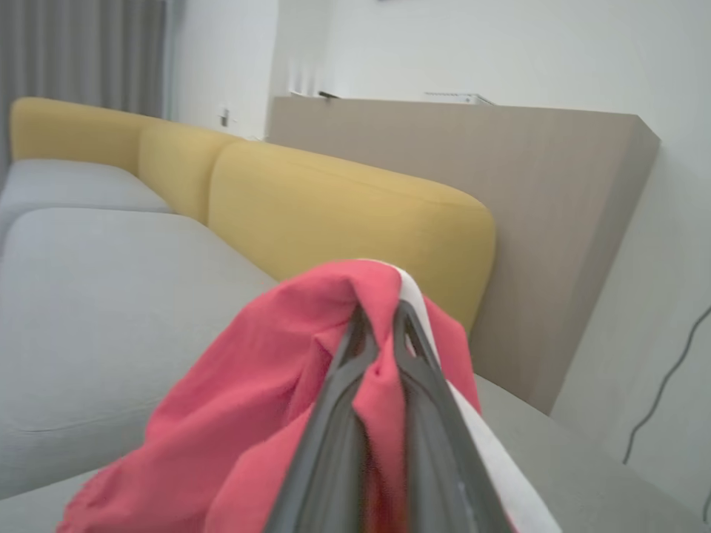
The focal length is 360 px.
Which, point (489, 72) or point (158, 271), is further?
point (489, 72)

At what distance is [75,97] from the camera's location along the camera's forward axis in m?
2.780

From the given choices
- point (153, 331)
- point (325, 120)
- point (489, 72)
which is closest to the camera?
point (153, 331)

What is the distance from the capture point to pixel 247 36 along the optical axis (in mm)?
1870

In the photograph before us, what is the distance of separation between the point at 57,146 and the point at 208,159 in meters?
1.306

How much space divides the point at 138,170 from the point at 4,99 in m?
1.189

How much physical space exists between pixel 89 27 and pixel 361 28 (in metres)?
2.313

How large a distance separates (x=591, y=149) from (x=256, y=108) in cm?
156.6

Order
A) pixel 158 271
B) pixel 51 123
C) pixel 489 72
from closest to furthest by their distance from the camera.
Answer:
1. pixel 158 271
2. pixel 489 72
3. pixel 51 123

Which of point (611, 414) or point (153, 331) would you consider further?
point (611, 414)

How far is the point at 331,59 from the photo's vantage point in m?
1.800

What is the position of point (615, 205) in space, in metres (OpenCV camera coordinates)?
(0.553, -0.132, 0.729)

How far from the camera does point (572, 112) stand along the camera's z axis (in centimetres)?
73.8

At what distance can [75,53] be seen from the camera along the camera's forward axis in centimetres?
269.8

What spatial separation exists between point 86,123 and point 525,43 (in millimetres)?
2359

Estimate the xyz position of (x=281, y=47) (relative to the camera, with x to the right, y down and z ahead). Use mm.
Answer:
(-330, -989, 1684)

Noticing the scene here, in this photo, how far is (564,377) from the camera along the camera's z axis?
0.963 m

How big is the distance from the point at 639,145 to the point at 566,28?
0.483 metres

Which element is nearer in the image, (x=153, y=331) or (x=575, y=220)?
(x=153, y=331)

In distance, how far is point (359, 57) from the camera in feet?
5.371

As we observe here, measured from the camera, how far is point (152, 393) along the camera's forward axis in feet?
1.647

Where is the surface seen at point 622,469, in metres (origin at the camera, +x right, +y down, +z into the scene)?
(0.389, 0.297, 0.475)

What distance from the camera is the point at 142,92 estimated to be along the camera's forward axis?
3.028 m
